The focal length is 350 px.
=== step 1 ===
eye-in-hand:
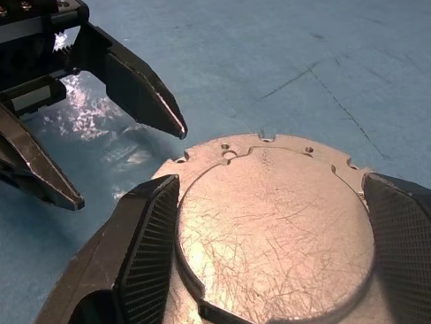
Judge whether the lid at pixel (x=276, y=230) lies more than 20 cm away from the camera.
No.
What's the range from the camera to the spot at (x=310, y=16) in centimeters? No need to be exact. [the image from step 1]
32 cm.
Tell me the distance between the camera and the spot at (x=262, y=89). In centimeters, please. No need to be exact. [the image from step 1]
23 cm.
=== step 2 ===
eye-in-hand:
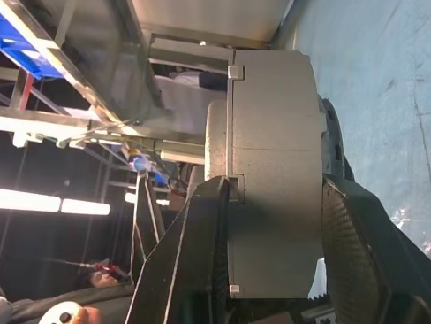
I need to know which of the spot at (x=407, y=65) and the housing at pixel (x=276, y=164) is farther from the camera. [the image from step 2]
The spot at (x=407, y=65).
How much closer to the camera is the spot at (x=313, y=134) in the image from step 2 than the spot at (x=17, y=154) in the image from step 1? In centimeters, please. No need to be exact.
3 cm.
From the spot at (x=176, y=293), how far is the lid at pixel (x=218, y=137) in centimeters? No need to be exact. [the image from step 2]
5 cm.
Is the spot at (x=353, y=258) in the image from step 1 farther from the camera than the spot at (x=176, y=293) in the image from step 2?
Yes.
